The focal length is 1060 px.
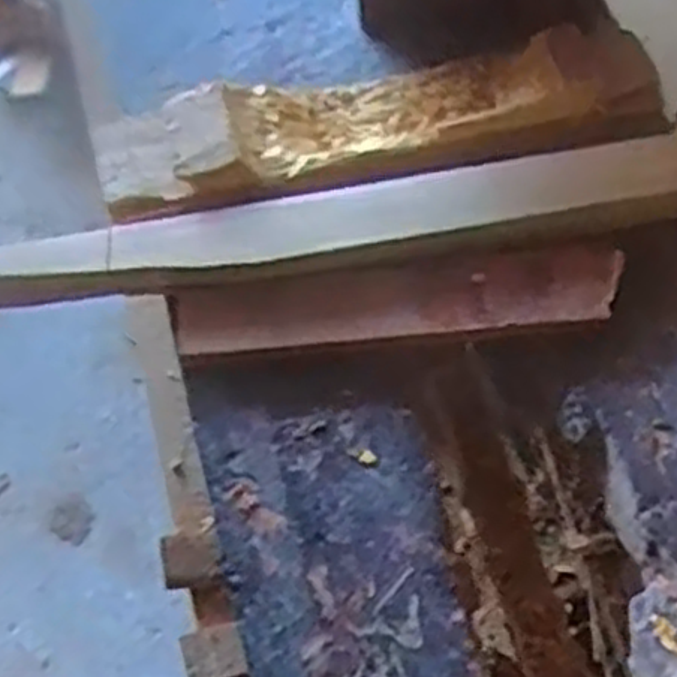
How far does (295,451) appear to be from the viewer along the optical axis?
672 millimetres

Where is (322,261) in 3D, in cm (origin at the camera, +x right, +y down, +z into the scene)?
(-1.1, -5.2, 72.2)

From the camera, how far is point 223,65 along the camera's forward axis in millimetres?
829

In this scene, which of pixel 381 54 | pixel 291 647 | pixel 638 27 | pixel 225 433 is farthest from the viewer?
pixel 638 27

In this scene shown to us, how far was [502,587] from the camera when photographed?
81.5 centimetres

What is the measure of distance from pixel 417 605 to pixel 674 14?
33.07 inches

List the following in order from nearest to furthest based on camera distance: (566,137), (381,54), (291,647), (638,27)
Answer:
(291,647)
(566,137)
(381,54)
(638,27)

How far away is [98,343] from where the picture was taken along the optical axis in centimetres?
149.7

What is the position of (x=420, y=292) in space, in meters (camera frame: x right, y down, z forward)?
(0.054, -0.030, 0.702)

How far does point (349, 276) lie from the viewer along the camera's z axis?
0.72 metres

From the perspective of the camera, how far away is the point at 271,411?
685 millimetres

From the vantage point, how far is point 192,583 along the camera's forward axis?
701 millimetres

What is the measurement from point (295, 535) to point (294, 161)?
267 mm

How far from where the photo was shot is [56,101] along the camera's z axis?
1.76 m

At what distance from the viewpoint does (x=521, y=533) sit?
0.82m

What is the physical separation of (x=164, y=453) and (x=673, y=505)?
0.35m

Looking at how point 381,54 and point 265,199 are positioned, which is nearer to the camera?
point 265,199

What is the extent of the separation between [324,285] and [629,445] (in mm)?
227

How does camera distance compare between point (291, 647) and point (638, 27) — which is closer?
point (291, 647)

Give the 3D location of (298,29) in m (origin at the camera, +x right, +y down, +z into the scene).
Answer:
(-0.031, -0.247, 0.851)

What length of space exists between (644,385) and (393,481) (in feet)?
0.58

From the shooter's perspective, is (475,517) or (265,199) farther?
(475,517)

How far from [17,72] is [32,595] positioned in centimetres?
84.1
